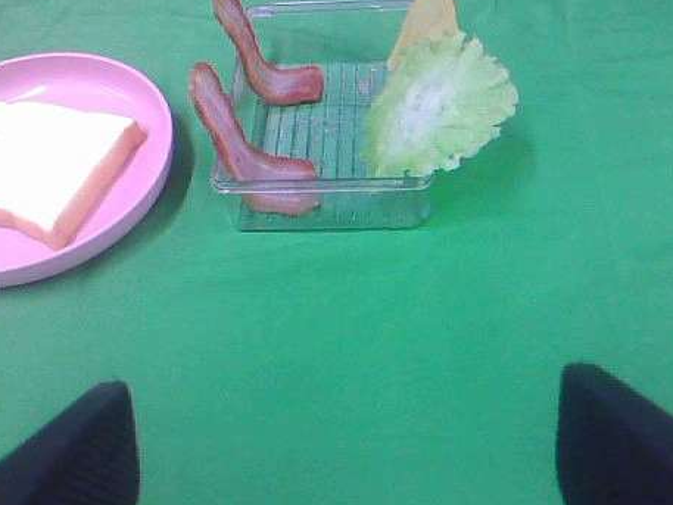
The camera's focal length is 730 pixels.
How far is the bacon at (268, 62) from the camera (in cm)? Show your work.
Physical span ≈ 9.3 cm
Opposite edges: (215, 13), (310, 101)
Span in pixels = √((310 − 215)² + (101 − 13)²) = 129 px
Depth = focal length × physical span ÷ span in pixels = 730 × 9.3 ÷ 129 = 52.6 cm
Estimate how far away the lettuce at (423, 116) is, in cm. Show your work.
Physical span ≈ 10.2 cm
Opposite edges: (368, 167), (491, 56)
Span in pixels = √((491 − 368)² + (167 − 56)²) = 166 px
Depth = focal length × physical span ÷ span in pixels = 730 × 10.2 ÷ 166 = 44.9 cm
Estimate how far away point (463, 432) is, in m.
0.368
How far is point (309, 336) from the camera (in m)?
0.412
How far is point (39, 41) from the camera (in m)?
0.622
